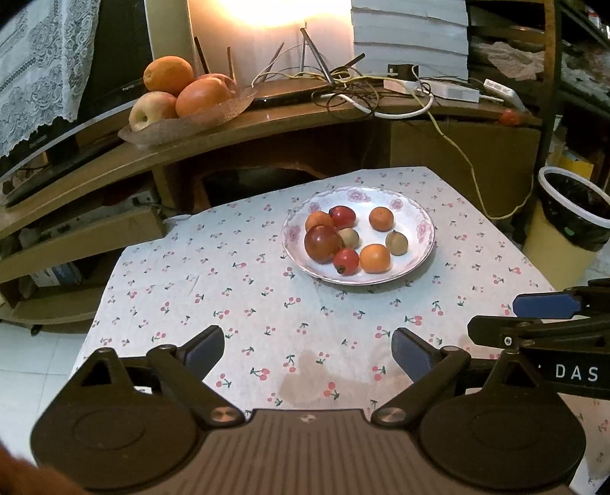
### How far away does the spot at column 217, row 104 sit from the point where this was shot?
~329 mm

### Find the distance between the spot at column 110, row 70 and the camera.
~396 mm

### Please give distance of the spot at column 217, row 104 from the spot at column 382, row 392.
~391 mm

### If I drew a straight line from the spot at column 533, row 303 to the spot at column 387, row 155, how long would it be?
~404 mm

